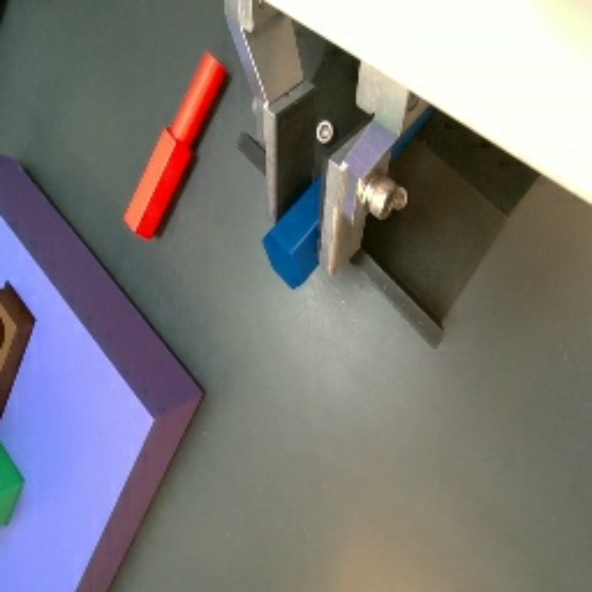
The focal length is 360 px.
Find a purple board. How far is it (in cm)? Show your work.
Pixel: (100, 408)
Endpoints: (19, 374), (188, 374)
Size in pixels = 188 - 19 = 169 px
Real size ~ 11.0 cm
Distance from the camera = focal length * real size / size in pixels = 360 * 11.0 / 169 = 23.4 cm
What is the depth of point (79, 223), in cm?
28.6
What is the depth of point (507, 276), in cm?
18.7
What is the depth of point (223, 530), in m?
0.251
